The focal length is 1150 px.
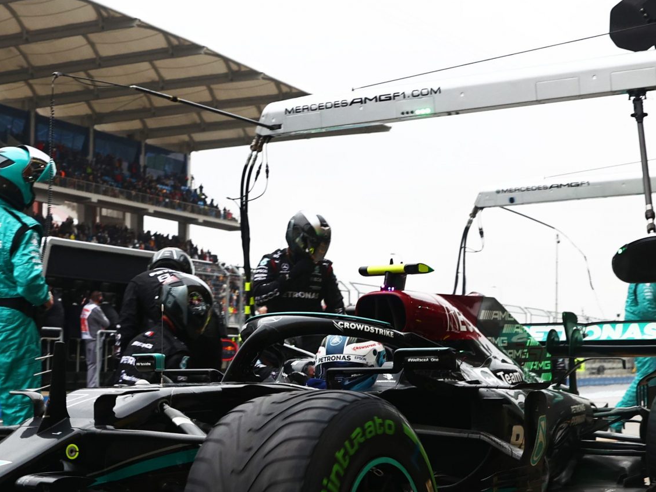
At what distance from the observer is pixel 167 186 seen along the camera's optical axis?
1884 inches

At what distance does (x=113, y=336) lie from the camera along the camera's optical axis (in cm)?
1198

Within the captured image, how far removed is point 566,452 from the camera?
552cm

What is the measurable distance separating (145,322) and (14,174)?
5.75ft

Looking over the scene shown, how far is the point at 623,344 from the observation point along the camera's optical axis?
745cm

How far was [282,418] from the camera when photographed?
287cm

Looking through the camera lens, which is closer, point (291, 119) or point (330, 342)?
point (330, 342)

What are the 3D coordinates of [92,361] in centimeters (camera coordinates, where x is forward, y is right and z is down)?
(1216, -254, 125)

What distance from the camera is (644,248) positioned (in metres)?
5.97

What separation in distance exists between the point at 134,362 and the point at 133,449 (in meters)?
2.10

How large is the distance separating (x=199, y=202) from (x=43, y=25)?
61.0 ft

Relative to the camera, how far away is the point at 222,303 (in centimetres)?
2351

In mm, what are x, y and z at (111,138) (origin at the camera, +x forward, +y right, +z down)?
(45799, -8725, -4338)

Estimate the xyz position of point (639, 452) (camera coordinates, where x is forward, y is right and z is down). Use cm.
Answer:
(627, 165, 111)

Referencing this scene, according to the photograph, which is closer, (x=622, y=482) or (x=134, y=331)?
(x=622, y=482)

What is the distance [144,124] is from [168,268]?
37.8 metres

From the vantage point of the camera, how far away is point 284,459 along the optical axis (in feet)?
9.00

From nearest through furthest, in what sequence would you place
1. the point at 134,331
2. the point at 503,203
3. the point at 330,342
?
the point at 330,342
the point at 134,331
the point at 503,203

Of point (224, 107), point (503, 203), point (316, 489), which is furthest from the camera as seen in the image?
point (224, 107)

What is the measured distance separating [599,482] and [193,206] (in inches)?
1715

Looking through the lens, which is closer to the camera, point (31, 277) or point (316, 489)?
point (316, 489)

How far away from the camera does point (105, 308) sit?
611 inches

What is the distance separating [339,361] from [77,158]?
39.6 metres
